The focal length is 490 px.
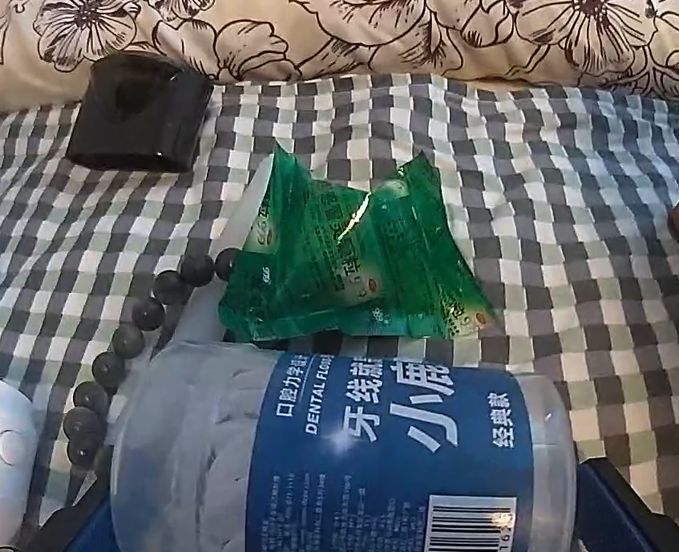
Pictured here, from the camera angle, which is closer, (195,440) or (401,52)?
(195,440)

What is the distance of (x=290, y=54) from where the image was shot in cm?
23.5

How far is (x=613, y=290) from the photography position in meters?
0.163

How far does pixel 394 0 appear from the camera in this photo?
0.220 metres

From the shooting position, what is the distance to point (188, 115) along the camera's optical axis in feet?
0.687

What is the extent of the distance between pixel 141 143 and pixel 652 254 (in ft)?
0.731

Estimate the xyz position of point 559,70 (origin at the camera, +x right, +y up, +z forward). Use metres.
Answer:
(0.115, 0.112, 0.231)

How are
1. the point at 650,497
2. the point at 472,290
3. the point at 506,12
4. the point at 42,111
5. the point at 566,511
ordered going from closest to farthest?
the point at 566,511, the point at 650,497, the point at 472,290, the point at 506,12, the point at 42,111

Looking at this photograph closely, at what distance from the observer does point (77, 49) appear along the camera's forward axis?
22.7cm

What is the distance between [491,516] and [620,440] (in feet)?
0.274

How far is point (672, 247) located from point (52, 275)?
0.854 ft

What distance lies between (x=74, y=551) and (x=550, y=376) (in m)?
0.140

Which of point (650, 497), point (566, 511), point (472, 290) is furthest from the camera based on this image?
point (472, 290)

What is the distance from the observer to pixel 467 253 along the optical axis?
0.178m

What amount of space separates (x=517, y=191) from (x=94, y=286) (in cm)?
17.7

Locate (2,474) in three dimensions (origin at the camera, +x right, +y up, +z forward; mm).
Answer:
(-101, -55, 113)

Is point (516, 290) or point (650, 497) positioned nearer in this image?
point (650, 497)

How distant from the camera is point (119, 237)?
19.6 cm

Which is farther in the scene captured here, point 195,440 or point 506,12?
point 506,12

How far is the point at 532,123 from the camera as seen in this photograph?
21.9cm

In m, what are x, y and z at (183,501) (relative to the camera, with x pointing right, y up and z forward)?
(-0.029, -0.040, 0.080)

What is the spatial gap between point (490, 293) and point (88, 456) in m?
0.144

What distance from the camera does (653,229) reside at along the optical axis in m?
0.179
